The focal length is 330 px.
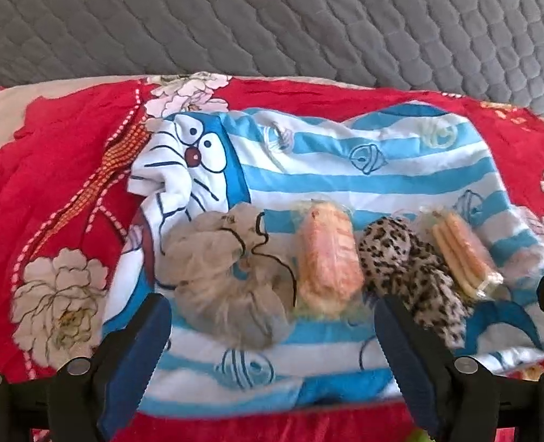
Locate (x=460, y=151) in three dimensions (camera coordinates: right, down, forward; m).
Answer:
(0.177, -0.064, 0.274)

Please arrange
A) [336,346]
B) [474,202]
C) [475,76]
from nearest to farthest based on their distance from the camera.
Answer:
[336,346] → [474,202] → [475,76]

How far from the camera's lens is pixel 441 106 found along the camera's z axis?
391 millimetres

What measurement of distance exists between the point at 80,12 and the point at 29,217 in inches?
13.54

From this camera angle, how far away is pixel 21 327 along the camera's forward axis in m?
0.186

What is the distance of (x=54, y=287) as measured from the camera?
20.9cm

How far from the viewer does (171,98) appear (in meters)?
0.357

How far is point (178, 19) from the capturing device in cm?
40.5

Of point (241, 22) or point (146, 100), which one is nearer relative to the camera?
point (146, 100)

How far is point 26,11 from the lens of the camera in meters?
0.340

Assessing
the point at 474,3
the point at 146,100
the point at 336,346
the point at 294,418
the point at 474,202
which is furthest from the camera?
the point at 474,3

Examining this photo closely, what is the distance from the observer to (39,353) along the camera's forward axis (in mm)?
182

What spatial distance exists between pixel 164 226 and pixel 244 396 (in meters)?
0.120

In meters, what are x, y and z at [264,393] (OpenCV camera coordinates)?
(-0.004, 0.086, 0.150)

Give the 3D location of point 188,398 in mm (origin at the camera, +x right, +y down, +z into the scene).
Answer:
(-42, 88, 146)

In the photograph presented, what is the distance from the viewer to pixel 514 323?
194mm

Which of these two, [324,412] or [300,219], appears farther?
[300,219]

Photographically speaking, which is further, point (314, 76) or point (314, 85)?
point (314, 76)

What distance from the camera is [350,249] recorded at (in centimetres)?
22.7

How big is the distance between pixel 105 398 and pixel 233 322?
0.448 feet

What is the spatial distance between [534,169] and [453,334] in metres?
0.296

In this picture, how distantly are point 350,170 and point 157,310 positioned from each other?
0.238m

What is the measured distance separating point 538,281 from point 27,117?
1.879 feet
